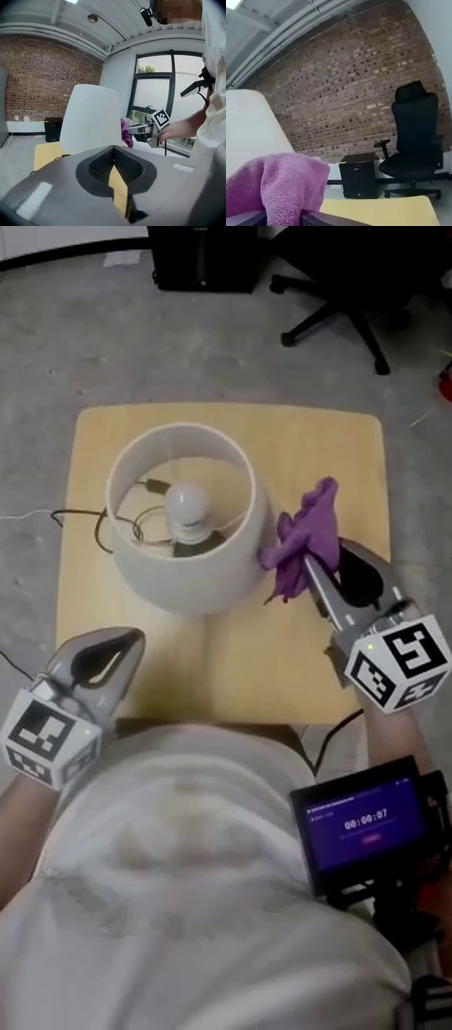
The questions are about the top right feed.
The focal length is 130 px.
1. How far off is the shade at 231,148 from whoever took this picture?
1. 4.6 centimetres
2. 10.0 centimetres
2
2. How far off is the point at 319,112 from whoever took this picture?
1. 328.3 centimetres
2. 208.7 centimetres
2
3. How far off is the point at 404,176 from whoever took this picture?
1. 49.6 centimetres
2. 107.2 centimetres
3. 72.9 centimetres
2
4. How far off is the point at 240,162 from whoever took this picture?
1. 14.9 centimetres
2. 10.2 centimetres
2
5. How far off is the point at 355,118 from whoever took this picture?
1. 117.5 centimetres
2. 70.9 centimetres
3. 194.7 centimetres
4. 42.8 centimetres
3
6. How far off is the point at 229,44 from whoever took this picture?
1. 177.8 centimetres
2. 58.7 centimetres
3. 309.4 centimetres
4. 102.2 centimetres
1
